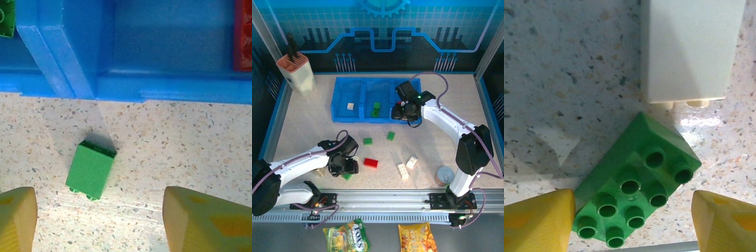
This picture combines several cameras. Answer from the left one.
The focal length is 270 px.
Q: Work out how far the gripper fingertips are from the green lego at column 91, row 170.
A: 12.7 cm
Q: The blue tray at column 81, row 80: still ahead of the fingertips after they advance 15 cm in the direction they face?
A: no
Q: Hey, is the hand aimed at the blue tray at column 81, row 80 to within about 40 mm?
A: yes
